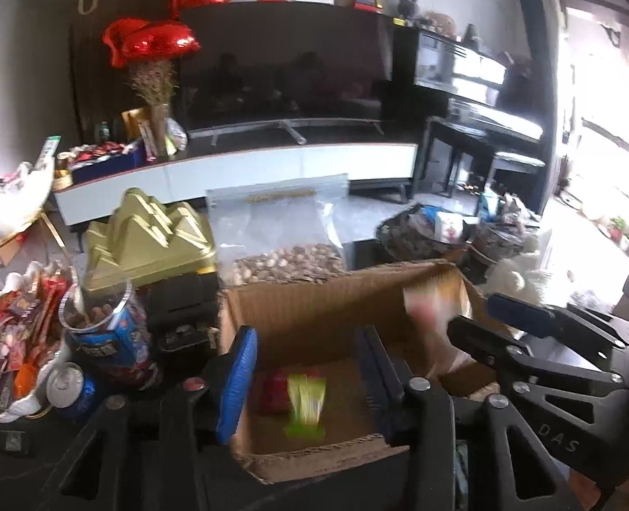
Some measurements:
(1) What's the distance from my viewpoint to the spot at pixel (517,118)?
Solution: Approx. 131.6 cm
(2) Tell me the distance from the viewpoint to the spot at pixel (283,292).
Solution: Approx. 23.6 cm
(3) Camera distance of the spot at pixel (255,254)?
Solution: Approx. 40.2 cm
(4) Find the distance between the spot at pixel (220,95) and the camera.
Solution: Approx. 119.9 cm
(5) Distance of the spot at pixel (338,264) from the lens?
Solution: Approx. 44.7 cm
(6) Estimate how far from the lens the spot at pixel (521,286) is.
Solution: Approx. 33.6 cm
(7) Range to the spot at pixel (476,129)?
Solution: Approx. 132.6 cm
